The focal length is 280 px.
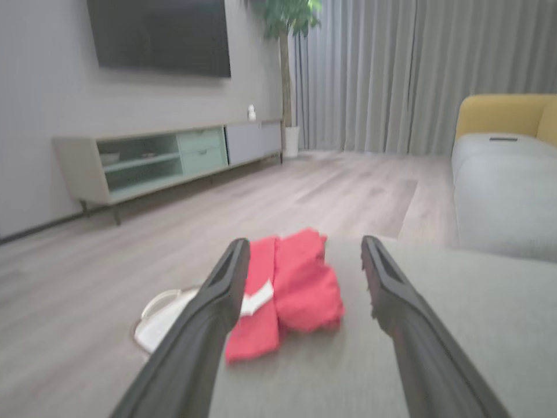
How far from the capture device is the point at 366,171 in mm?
2741

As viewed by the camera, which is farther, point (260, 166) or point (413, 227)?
point (260, 166)

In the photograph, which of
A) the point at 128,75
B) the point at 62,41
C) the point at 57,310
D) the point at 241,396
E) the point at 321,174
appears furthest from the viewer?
the point at 321,174

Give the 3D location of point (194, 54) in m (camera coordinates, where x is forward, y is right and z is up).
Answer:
(2.330, -0.659, 1.223)

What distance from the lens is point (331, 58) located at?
3724 mm

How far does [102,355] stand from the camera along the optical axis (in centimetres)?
80.2

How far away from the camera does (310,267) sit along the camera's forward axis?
324 millimetres

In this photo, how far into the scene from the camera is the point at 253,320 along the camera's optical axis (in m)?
0.300

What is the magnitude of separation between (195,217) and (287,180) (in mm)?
1001

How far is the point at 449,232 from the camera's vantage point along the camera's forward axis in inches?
53.38

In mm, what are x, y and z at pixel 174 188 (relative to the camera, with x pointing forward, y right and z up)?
(2418, -847, 163)

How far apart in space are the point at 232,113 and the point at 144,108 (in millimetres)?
1000

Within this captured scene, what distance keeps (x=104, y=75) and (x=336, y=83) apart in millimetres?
2810

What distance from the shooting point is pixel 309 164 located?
314.8 centimetres

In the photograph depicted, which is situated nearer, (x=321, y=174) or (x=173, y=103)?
(x=173, y=103)

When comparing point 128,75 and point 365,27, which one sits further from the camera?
point 365,27

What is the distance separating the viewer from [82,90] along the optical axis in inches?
69.84

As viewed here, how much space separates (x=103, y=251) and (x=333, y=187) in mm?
1590

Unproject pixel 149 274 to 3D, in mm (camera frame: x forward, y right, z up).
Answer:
(1193, -525, -269)

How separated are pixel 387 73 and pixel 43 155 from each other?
3.493 meters

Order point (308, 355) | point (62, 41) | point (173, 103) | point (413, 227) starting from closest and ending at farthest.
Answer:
1. point (308, 355)
2. point (413, 227)
3. point (62, 41)
4. point (173, 103)

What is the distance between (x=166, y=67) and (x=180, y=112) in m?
0.367

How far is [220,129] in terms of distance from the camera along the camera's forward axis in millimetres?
2320
